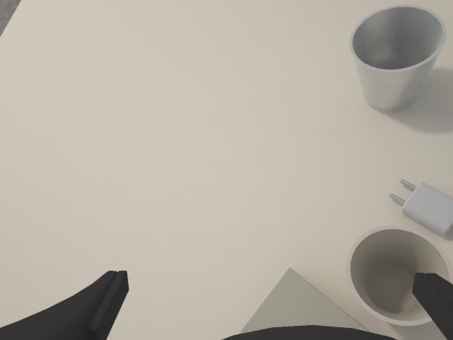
| required lateral move for the cup seen at [396, 49] | right |
| L/R offset from the fingertips to the charger (cm; count right as positive) | +17.2 |
| the point at [279, 258] left/right from fingers (cm; positive means right) | +3.9 |
